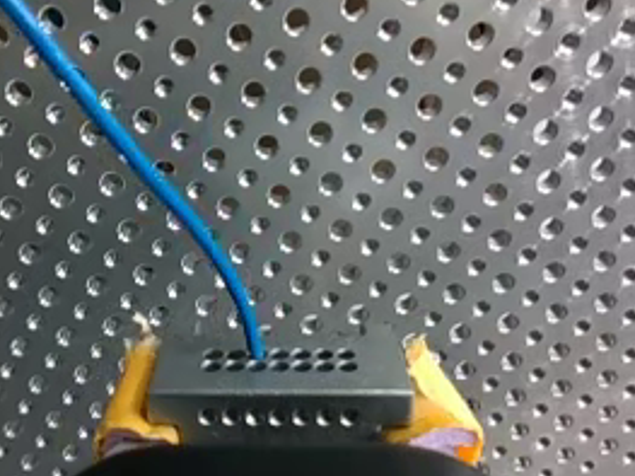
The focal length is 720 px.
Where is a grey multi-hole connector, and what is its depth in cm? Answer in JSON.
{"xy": [327, 395], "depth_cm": 11.0}
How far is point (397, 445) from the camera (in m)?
0.085
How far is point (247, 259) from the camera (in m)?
0.290
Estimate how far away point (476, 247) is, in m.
0.290
